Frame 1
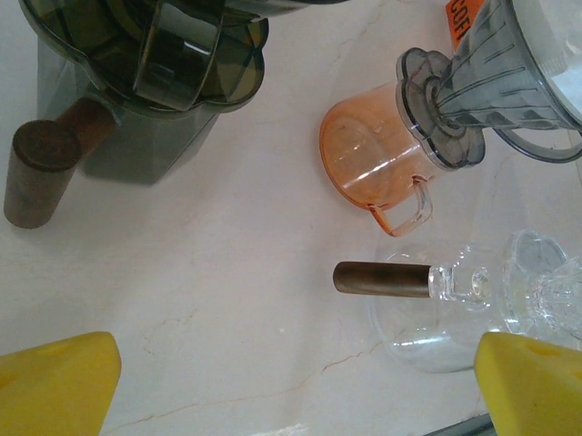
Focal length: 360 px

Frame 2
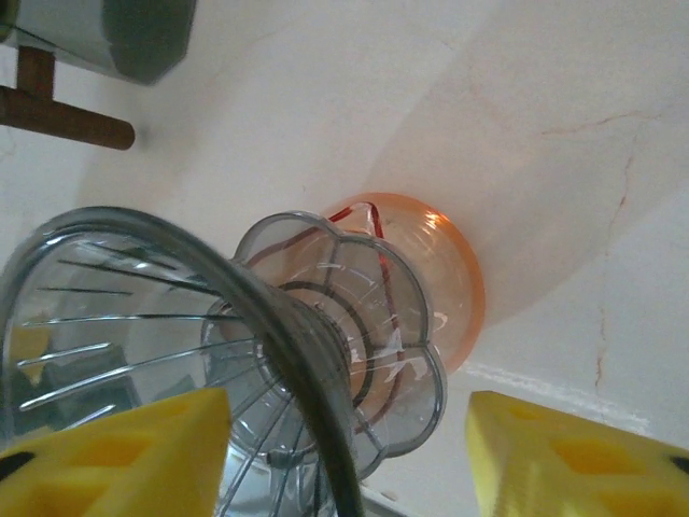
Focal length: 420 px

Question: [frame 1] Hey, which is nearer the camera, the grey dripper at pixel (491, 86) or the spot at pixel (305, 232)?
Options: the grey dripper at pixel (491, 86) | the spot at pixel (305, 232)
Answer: the grey dripper at pixel (491, 86)

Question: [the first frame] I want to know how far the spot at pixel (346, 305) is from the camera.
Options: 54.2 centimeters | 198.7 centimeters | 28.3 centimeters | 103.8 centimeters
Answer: 28.3 centimeters

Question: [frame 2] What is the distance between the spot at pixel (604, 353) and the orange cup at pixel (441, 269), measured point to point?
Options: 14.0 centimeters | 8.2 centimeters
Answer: 8.2 centimeters

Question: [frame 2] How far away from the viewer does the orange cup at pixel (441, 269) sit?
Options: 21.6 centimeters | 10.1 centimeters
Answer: 21.6 centimeters

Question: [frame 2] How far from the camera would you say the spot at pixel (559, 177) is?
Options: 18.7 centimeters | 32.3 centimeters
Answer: 18.7 centimeters

